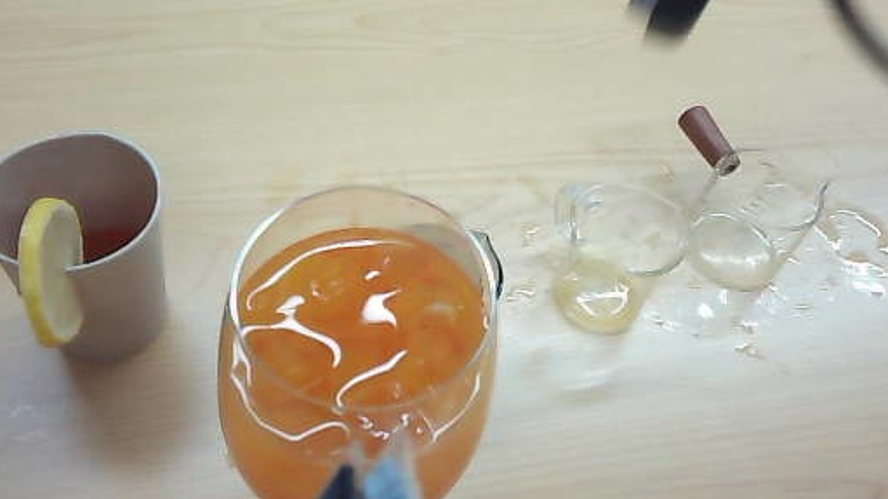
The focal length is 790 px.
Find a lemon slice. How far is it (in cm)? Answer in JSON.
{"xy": [51, 246], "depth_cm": 29.5}
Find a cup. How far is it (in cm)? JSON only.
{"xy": [762, 202], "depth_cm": 50.5}
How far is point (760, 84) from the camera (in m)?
0.586
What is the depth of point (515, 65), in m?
0.568
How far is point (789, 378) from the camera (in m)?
0.421
